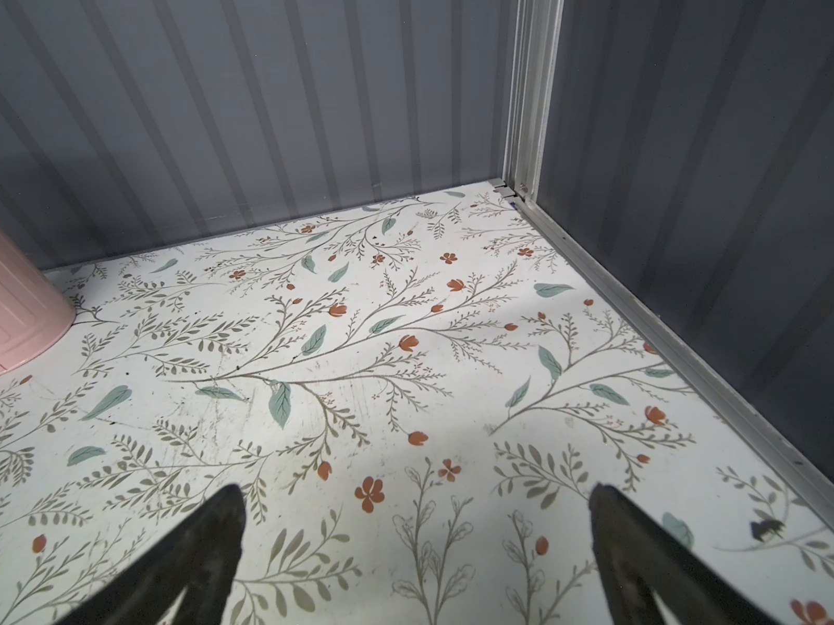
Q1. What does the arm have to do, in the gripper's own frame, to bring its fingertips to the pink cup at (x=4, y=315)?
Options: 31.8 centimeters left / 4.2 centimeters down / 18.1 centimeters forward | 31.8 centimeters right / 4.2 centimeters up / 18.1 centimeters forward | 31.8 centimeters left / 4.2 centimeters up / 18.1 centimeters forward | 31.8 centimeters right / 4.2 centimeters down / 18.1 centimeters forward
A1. 31.8 centimeters left / 4.2 centimeters down / 18.1 centimeters forward

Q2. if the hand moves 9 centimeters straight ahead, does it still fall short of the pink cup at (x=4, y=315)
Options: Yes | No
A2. Yes

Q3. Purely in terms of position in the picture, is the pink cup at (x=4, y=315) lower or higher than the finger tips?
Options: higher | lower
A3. higher

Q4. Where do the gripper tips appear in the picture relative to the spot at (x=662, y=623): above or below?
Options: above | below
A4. above

